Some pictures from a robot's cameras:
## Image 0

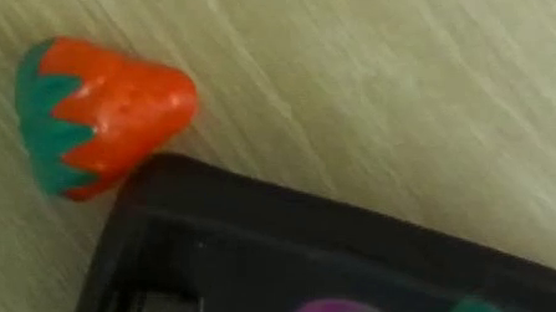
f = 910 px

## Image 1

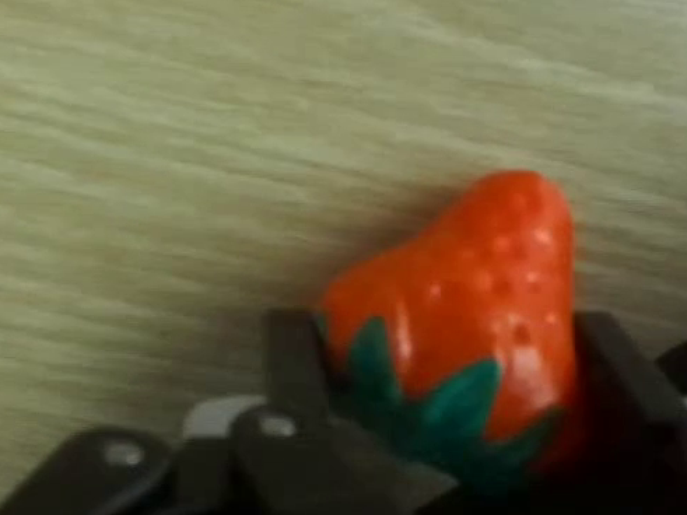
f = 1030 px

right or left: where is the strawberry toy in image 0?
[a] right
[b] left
b
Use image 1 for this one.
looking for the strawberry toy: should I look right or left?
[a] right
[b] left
a
